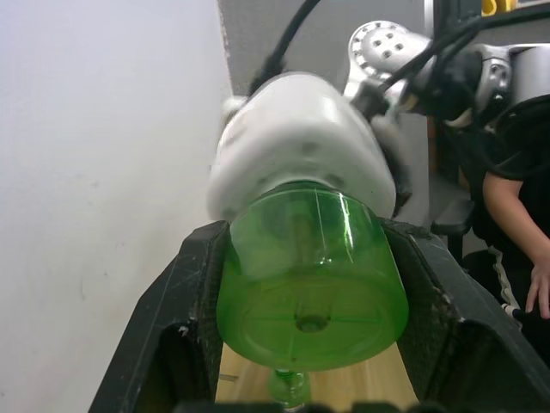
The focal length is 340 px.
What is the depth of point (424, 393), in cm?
6.9
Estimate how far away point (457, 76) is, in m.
0.239
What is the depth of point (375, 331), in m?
0.079
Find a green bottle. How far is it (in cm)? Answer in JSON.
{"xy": [312, 300], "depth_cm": 7.4}
